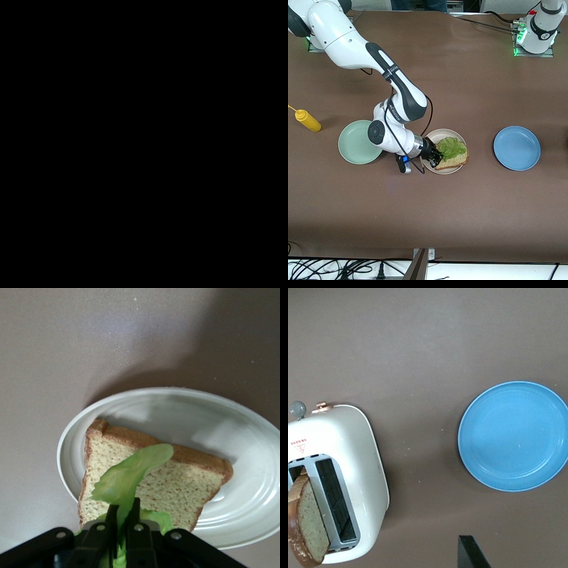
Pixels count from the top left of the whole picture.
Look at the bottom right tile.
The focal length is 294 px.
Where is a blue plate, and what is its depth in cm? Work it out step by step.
Location: (517, 436)
Edges: (516, 381), (516, 492)
Apparent size = 492 − 381 = 111 px
True size ≈ 20.0 cm
Distance from the camera = focal length × true size / apparent size = 294 × 20.0 / 111 = 53.0 cm
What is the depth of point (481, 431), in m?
0.534
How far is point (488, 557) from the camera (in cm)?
58.6
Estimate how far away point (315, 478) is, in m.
0.420
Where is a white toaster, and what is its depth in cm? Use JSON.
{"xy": [355, 465], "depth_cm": 41.6}
